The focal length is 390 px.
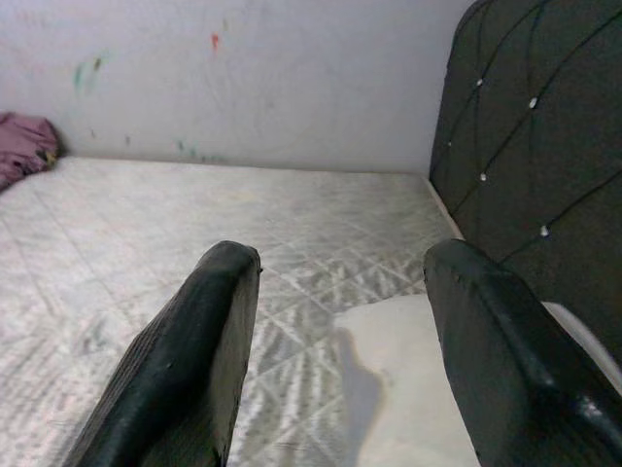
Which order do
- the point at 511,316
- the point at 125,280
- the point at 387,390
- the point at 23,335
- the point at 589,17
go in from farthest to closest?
1. the point at 125,280
2. the point at 23,335
3. the point at 589,17
4. the point at 387,390
5. the point at 511,316

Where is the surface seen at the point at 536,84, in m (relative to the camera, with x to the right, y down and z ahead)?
(0.379, -0.243, 0.657)

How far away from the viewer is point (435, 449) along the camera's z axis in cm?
34.1

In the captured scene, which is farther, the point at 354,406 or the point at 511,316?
the point at 354,406

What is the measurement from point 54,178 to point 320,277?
914 millimetres

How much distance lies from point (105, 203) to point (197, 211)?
0.257 meters

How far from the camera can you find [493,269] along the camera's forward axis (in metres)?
0.080

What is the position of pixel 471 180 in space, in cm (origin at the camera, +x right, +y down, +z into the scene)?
(37.1, -11.3, 90.4)

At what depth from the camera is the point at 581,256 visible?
52.9 centimetres

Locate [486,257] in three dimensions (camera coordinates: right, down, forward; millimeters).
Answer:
(40, 6, 89)

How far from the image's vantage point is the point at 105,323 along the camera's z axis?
0.666 metres

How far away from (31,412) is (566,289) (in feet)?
2.445

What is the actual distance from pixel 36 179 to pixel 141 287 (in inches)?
27.61

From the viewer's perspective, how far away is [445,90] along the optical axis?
1.116 metres

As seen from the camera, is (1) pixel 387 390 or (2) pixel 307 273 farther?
(2) pixel 307 273

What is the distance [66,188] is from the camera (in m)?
1.133

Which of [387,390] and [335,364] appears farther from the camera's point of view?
[335,364]

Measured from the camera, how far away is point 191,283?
0.248 ft

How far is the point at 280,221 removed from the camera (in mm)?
986

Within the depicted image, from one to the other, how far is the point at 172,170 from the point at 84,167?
0.287 meters

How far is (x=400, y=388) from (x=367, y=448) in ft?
0.218

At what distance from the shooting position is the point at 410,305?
0.540m

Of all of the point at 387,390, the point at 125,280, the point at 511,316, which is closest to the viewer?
the point at 511,316
